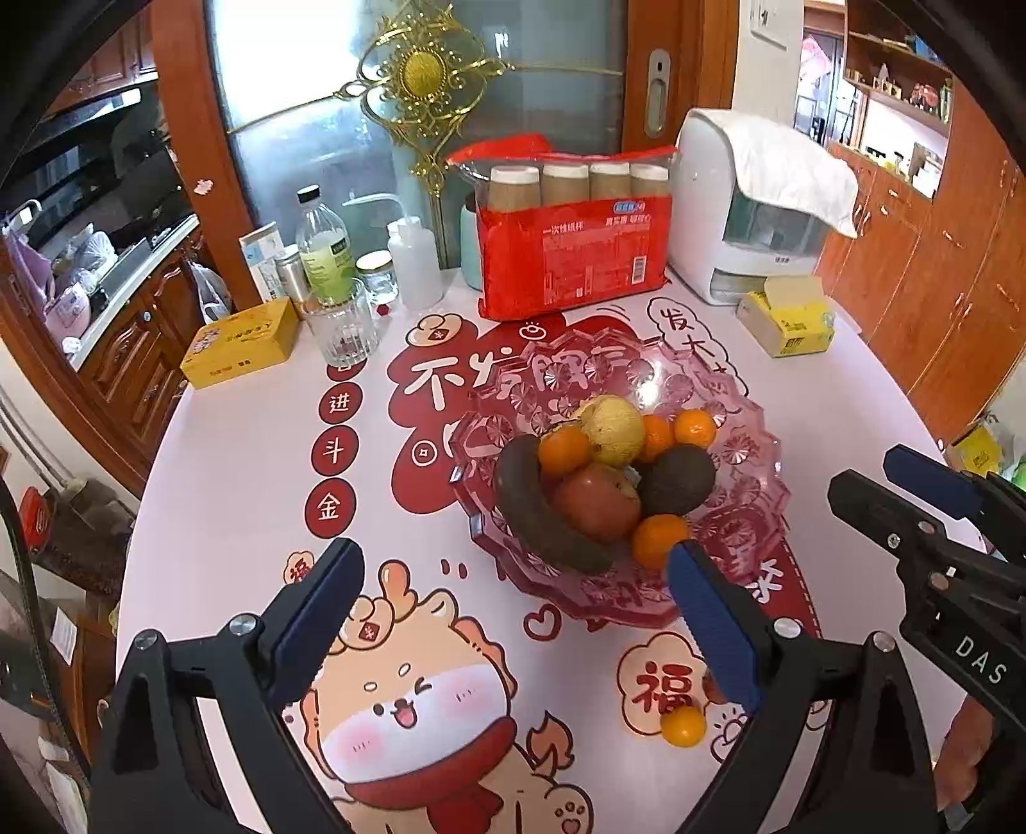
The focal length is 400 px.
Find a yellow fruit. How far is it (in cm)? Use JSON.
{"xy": [614, 426], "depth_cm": 30.3}
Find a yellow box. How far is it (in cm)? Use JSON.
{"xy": [251, 340], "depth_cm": 43.8}
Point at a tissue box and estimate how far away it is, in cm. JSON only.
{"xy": [789, 317], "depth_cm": 43.0}
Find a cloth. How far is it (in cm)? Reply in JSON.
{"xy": [782, 169], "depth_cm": 32.8}
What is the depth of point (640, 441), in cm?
31.2
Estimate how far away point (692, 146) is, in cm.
39.4
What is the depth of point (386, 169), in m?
0.477
